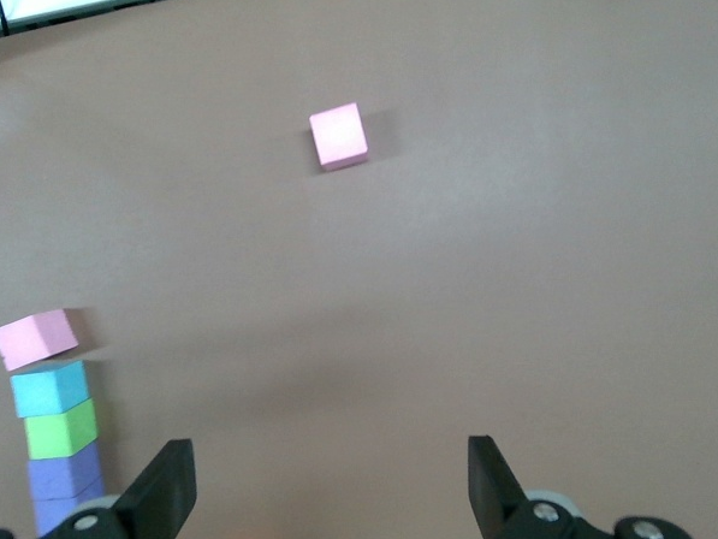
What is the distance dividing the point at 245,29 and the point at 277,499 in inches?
26.35

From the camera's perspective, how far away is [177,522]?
0.437ft

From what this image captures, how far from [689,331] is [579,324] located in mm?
150

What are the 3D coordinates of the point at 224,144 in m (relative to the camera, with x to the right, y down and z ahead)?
(-0.186, -0.172, 0.646)

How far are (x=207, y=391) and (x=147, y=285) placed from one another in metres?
0.176

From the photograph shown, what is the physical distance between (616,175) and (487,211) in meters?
0.176

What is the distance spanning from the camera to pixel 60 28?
0.650 meters

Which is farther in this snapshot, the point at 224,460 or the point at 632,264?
the point at 224,460

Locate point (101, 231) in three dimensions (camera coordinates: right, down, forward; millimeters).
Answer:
(-369, -54, 667)

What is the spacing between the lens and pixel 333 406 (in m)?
0.665

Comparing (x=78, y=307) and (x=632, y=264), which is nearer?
(x=632, y=264)

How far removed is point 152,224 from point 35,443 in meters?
0.341

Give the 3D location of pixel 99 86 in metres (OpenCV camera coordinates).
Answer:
(-0.364, -0.257, 0.652)

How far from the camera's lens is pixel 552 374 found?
0.641m

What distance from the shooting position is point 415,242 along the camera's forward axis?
64.0 centimetres

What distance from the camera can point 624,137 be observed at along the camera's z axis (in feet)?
2.004

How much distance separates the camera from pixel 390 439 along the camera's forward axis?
663mm

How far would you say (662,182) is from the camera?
0.612m

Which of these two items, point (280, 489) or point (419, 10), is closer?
point (419, 10)

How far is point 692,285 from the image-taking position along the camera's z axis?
2.033ft

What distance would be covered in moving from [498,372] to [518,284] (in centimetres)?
12.6
